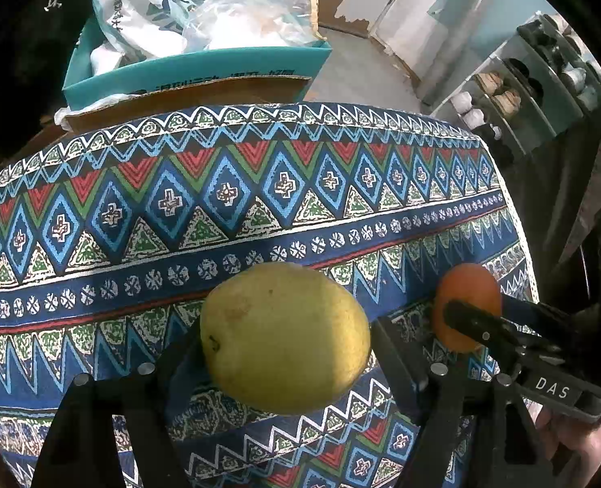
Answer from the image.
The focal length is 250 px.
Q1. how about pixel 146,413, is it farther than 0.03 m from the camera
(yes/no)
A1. Yes

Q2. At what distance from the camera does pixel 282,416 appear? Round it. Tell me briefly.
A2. 0.12 m from the camera.

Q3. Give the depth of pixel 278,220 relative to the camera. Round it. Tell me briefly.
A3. It's 0.15 m away.

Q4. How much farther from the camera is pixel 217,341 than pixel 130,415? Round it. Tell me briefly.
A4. Looks like 0.03 m.

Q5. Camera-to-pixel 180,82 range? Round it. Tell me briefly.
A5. It's 0.22 m away.

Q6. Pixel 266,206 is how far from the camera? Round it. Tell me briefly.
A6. That's 0.15 m.

